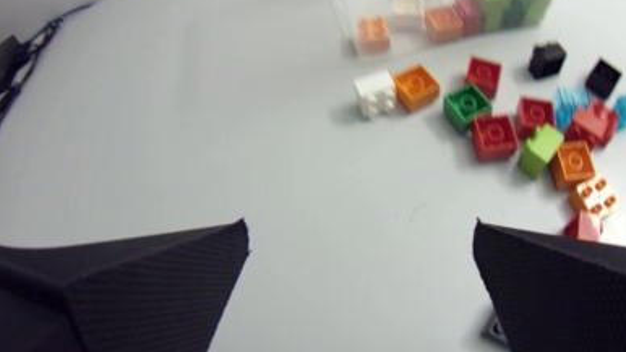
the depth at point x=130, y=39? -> 47.9 cm
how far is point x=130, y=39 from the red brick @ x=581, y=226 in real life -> 59.0 cm
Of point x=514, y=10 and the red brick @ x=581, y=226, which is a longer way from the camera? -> point x=514, y=10
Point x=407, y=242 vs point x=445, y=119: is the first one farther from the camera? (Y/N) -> N
